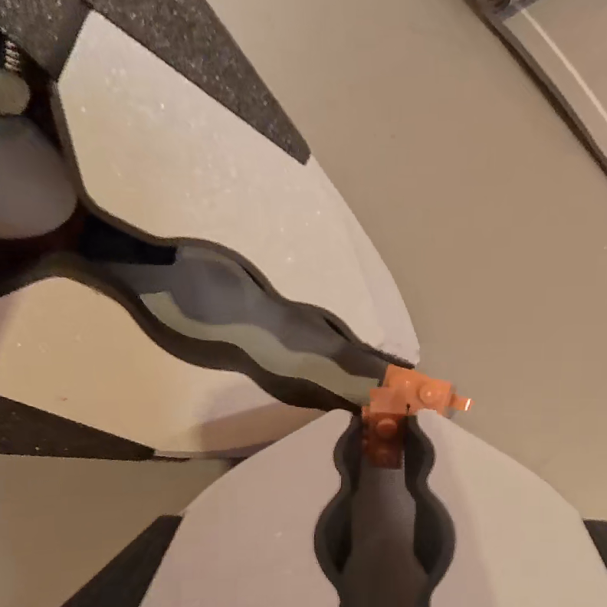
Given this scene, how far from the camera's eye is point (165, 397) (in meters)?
0.131

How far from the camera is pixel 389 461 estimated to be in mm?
140

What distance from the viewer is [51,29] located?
4.53 inches

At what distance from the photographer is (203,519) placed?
91 millimetres

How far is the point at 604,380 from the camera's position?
163mm

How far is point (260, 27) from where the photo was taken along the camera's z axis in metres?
0.229

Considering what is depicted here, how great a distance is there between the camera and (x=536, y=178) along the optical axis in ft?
0.627

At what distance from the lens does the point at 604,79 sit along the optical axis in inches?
7.58

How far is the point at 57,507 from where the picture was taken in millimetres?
181
